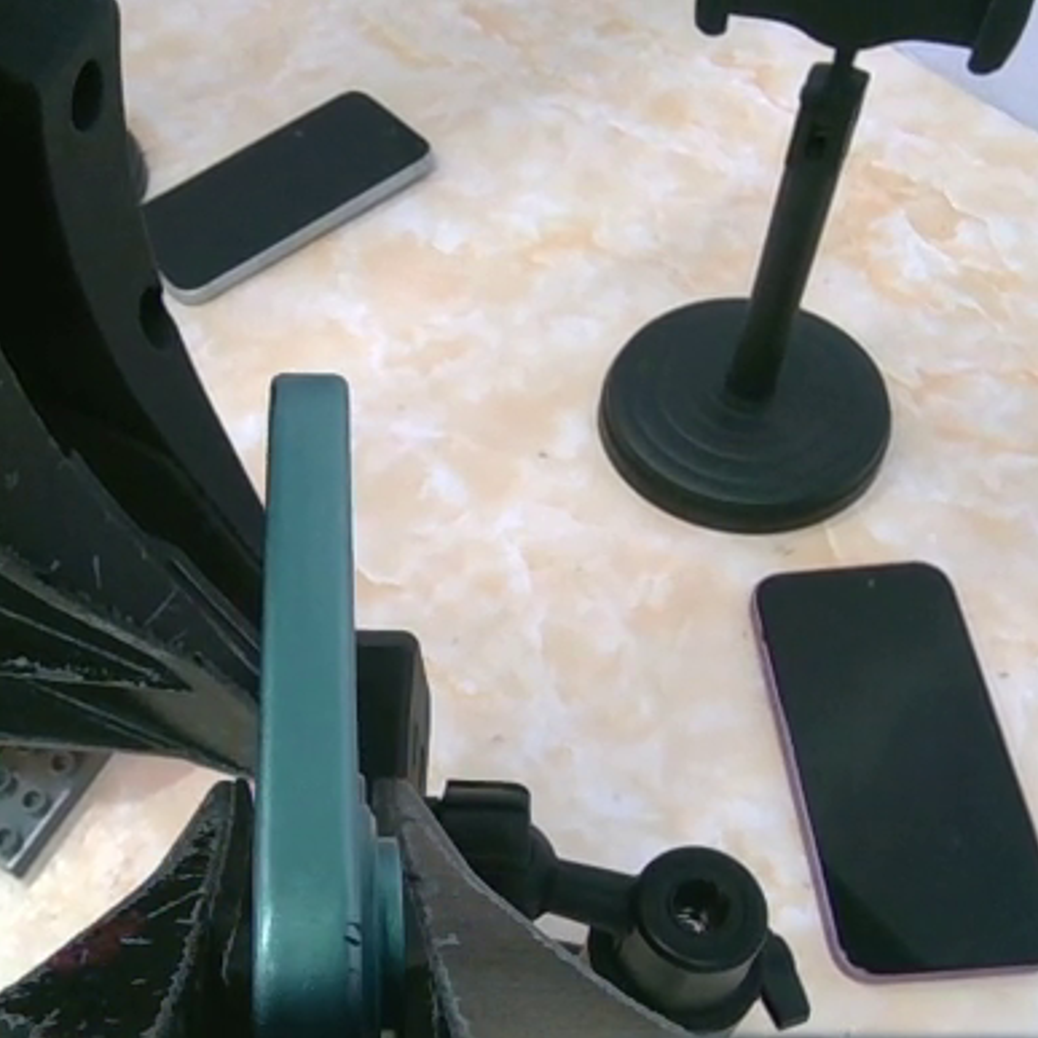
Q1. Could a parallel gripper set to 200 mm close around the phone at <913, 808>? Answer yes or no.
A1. yes

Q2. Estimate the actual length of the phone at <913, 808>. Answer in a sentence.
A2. I'd say 143 mm.

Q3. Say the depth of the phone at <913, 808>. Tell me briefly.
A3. Close to 378 mm.

